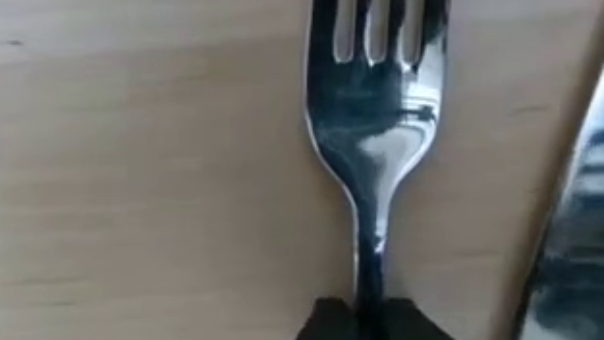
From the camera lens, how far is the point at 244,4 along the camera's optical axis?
0.095 metres

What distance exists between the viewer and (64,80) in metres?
0.098

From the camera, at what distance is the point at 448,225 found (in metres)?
0.102

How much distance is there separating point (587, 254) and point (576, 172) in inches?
0.53

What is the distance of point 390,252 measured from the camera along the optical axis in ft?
0.339

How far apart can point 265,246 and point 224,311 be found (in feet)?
0.046

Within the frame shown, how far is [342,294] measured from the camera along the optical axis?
105 millimetres

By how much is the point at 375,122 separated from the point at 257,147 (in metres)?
0.019

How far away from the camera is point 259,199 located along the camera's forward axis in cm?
10.2

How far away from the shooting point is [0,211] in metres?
0.103

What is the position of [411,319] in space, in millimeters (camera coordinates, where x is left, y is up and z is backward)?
(-16, -22, -90)

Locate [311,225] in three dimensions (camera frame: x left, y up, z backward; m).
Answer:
(-0.002, -0.009, -0.102)

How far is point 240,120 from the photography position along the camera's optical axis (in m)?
0.099

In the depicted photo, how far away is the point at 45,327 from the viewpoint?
10.8cm

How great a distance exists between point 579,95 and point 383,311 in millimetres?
45

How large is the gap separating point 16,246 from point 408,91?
69 millimetres

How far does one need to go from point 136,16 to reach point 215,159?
24 millimetres

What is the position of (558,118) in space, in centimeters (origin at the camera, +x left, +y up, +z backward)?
(-4.0, 0.8, -9.8)
